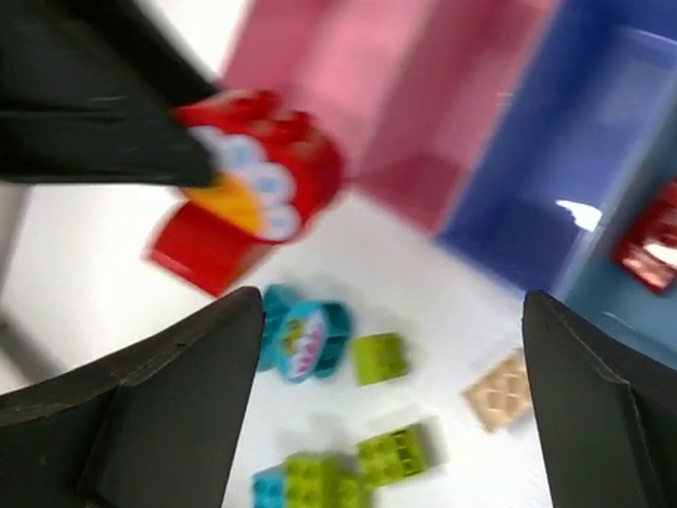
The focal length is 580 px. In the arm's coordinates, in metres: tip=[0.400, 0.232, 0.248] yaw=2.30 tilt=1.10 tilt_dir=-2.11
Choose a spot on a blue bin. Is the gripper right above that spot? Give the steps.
Blue bin: at (611, 64)
Going straight down, the gripper lands at: (600, 307)
Error right in the picture ≈ 0.015 m
Error up in the picture ≈ 0.146 m
Picture right, in the arm's axes = (cos(yaw), sin(yaw)) = (cos(2.30), sin(2.30)) = (-0.666, 0.746)
Picture up, in the arm's axes = (-sin(yaw), cos(yaw)) = (-0.746, -0.666)
Move = error right · picture right + error up · picture up = 0.015 · (-0.666, 0.746) + 0.146 · (-0.746, -0.666) = (-0.119, -0.086) m
Goal = tip + move = (0.400, 0.232) + (-0.119, -0.086) = (0.281, 0.146) m
Distance to move = √((-0.119)² + (-0.086)²) = 0.147 m
Lined up (within 0.02 m)? 0.147 ≥ 0.02, so no
